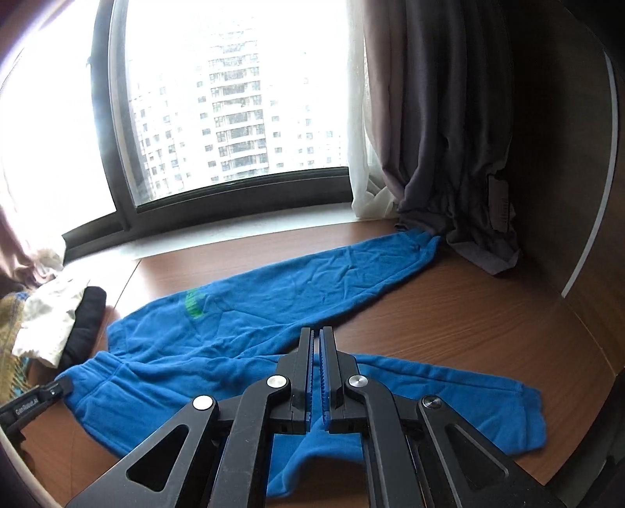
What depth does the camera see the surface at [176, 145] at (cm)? Looks like 51 cm.
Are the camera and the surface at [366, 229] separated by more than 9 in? yes
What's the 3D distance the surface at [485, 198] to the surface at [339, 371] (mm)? About 557 mm apart.
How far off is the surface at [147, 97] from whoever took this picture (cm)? Estimated at 38 cm.
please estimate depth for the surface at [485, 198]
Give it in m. About 0.43 m from the camera.
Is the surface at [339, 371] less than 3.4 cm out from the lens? no
